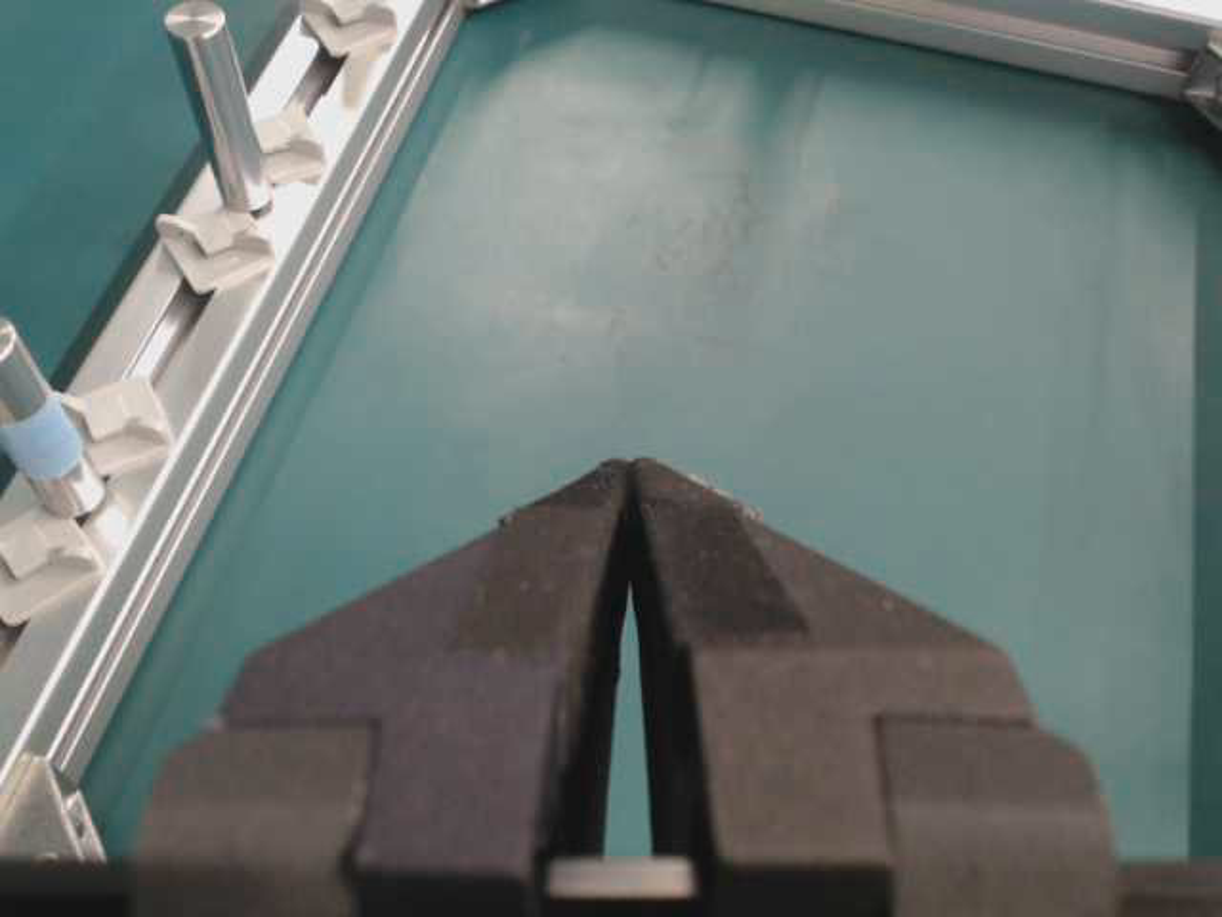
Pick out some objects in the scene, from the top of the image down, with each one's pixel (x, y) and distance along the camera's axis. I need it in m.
- silver metal rod: [203, 46]; 0.234 m
- aluminum rail: [214, 363]; 0.252 m
- silver metal rod: [37, 432]; 0.208 m
- metal corner bracket: [44, 816]; 0.213 m

